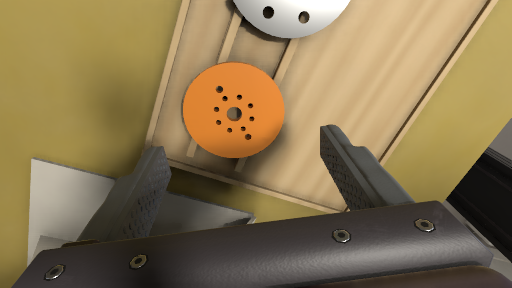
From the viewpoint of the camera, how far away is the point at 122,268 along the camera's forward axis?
0.07m

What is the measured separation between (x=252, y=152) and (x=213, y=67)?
0.227 ft

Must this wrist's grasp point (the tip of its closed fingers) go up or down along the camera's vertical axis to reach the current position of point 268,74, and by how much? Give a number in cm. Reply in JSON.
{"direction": "up", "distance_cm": 5.4}

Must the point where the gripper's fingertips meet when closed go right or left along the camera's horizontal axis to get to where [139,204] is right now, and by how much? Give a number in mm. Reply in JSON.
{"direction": "left", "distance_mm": 42}

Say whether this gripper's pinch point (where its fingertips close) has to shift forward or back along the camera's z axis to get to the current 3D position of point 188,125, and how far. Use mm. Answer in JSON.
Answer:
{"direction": "forward", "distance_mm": 37}

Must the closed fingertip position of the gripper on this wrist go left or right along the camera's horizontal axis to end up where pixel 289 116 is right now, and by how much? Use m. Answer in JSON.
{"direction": "right", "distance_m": 0.033}

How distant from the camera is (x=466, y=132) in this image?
241mm

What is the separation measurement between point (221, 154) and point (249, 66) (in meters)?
0.07

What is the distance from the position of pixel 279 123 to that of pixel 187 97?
6.7cm

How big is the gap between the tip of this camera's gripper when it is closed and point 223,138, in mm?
47

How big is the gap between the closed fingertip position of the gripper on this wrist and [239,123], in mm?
43

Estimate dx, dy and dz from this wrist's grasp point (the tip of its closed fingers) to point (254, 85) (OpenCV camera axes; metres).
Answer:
(0.006, -0.044, 0.026)

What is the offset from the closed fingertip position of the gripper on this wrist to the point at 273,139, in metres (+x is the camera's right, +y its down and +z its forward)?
(0.020, -0.007, 0.046)

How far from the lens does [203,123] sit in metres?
0.20

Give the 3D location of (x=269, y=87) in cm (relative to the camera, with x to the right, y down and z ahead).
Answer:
(0.9, -3.9, 19.1)

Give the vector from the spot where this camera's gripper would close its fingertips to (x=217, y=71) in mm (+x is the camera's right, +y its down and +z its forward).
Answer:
(-18, -52, 21)

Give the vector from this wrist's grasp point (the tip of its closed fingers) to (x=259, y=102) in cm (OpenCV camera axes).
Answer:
(1.0, -3.3, 3.2)

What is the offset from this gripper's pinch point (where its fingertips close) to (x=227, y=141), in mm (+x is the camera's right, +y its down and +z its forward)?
(-14, -6, 44)

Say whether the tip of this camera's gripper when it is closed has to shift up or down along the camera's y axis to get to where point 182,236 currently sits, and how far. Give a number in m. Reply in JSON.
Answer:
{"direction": "down", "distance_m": 0.021}

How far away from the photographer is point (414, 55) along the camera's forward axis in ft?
0.66
